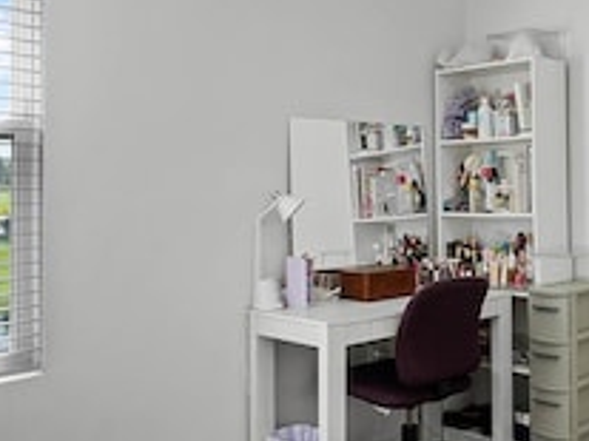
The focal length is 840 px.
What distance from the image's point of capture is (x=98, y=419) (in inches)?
121

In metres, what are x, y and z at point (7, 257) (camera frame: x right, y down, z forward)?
(-0.84, 0.10, 2.92)

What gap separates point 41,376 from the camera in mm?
2936

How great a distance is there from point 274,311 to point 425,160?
1.20 meters

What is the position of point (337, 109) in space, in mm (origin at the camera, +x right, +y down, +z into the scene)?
(200, -484, 3679)

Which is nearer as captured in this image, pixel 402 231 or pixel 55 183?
pixel 55 183

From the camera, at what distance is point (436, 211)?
4124mm

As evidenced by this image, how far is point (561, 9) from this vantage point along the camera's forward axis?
368 centimetres

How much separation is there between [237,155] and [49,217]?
728mm

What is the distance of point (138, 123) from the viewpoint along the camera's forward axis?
10.2ft

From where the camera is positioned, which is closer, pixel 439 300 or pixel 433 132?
pixel 439 300

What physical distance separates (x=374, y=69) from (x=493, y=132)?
0.62m

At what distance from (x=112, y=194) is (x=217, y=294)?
554mm

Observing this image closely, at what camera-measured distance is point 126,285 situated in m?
3.11

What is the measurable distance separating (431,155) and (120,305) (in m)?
1.69

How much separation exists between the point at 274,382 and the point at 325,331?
0.55 meters

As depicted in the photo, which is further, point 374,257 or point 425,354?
point 374,257

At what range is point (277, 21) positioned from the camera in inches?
136

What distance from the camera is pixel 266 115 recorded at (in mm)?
3442

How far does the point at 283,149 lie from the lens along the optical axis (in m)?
3.50

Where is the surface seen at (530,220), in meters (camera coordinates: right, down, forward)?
(1.10, 0.00, 3.77)
